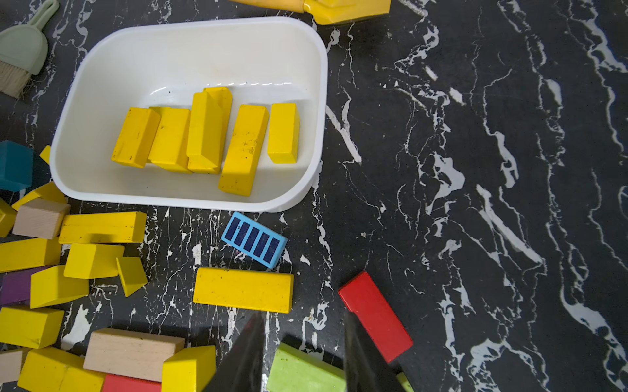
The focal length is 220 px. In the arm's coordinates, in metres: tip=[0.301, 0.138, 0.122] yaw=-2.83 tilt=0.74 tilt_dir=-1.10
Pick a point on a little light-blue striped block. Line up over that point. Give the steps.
Little light-blue striped block: at (247, 236)
Spot straight below the gripper: (323, 292)
Offset right in the picture ≈ -0.069 m
Offset up in the picture ≈ 0.046 m
Picture right, in the arm's axes = (cos(yaw), sin(yaw)) = (cos(-2.83), sin(-2.83)) = (-0.952, -0.307)
Picture up, in the arm's axes = (-sin(yaw), cos(yaw)) = (0.307, -0.952)
Move = offset right × picture right + offset up × picture up = -0.069 × (-0.952, -0.307) + 0.046 × (0.307, -0.952) = (0.080, -0.023) m
Target = tip + move = (0.301, 0.138) + (0.080, -0.023) = (0.381, 0.115) m
Distance to move = √(0.080² + (-0.023)²) = 0.083 m
Lined up before the move (within 0.02 m)? 0.083 ≥ 0.02, so no
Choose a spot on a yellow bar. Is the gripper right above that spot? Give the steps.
Yellow bar: at (253, 290)
Spot straight below the gripper: (323, 292)
Offset right in the picture ≈ -0.060 m
Offset up in the picture ≈ 0.002 m
Picture right, in the arm's axes = (cos(yaw), sin(yaw)) = (cos(-2.83), sin(-2.83)) = (-0.952, -0.307)
Picture up, in the arm's axes = (-sin(yaw), cos(yaw)) = (0.307, -0.952)
Move = offset right × picture right + offset up × picture up = -0.060 × (-0.952, -0.307) + 0.002 × (0.307, -0.952) = (0.058, 0.017) m
Target = tip + move = (0.301, 0.138) + (0.058, 0.017) = (0.359, 0.155) m
Distance to move = √(0.058² + 0.017²) = 0.060 m
Lined up (within 0.02 m)? 0.060 ≥ 0.02, so no
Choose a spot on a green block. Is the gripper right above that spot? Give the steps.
Green block: at (302, 373)
Spot straight below the gripper: (323, 292)
Offset right in the picture ≈ -0.017 m
Offset up in the picture ≈ -0.056 m
Picture right, in the arm's axes = (cos(yaw), sin(yaw)) = (cos(-2.83), sin(-2.83)) = (-0.952, -0.307)
Picture up, in the arm's axes = (-sin(yaw), cos(yaw)) = (0.307, -0.952)
Move = offset right × picture right + offset up × picture up = -0.017 × (-0.952, -0.307) + (-0.056) × (0.307, -0.952) = (-0.001, 0.059) m
Target = tip + move = (0.301, 0.138) + (-0.001, 0.059) = (0.300, 0.197) m
Distance to move = √((-0.001)² + 0.059²) = 0.059 m
Lined up (within 0.02 m)? 0.059 ≥ 0.02, so no
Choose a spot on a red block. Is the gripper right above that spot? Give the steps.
Red block: at (360, 294)
Spot straight below the gripper: (323, 292)
Offset right in the picture ≈ 0.033 m
Offset up in the picture ≈ 0.000 m
Picture right, in the arm's axes = (cos(yaw), sin(yaw)) = (cos(-2.83), sin(-2.83)) = (-0.952, -0.307)
Picture up, in the arm's axes = (-sin(yaw), cos(yaw)) = (0.307, -0.952)
Move = offset right × picture right + offset up × picture up = 0.033 × (-0.952, -0.307) + 0.000 × (0.307, -0.952) = (-0.031, -0.010) m
Target = tip + move = (0.301, 0.138) + (-0.031, -0.010) = (0.270, 0.128) m
Distance to move = √((-0.031)² + (-0.010)²) = 0.033 m
Lined up (within 0.02 m)? 0.033 ≥ 0.02, so no
